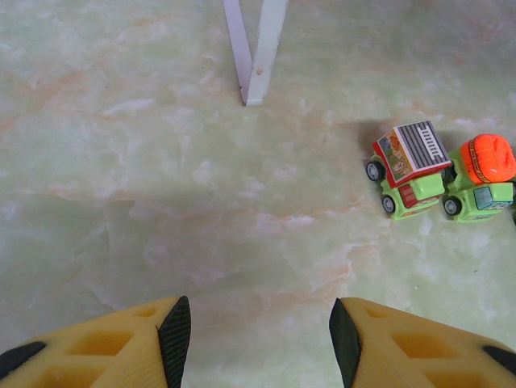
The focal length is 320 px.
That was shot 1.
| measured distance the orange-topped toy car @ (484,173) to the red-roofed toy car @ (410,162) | 0.05 m |
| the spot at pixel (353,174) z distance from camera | 0.20 m |
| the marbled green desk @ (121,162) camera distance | 0.18 m |
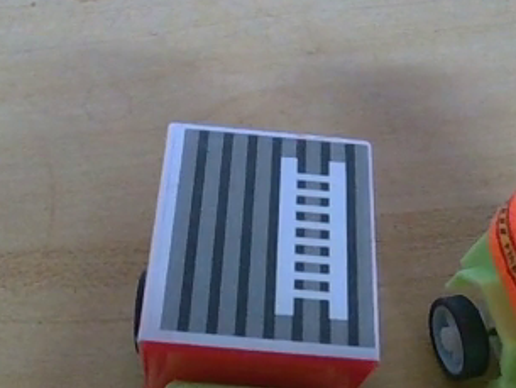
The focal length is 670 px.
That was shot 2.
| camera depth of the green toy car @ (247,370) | 0.08 m |
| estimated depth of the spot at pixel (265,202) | 0.08 m |
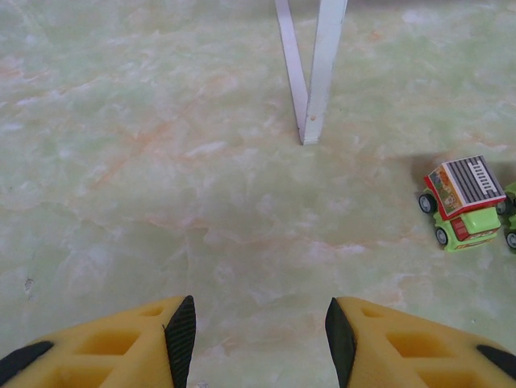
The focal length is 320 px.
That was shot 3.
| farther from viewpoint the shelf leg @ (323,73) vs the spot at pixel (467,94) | the spot at pixel (467,94) |
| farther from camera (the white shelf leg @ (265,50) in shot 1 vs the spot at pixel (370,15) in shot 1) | the spot at pixel (370,15) in shot 1 |
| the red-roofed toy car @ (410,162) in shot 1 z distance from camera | 0.17 m |
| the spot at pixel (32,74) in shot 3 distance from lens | 0.27 m |
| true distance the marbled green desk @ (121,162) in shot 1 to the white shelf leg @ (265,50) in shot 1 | 0.10 m |
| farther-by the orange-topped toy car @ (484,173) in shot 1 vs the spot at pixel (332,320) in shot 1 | 0.09 m |
